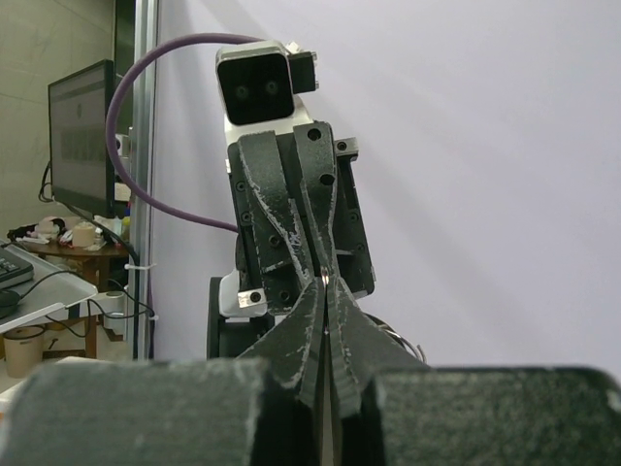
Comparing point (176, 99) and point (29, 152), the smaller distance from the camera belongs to point (176, 99).
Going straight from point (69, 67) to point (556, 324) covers 377.5 centimeters.
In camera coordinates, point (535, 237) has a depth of 71.7 centimeters.
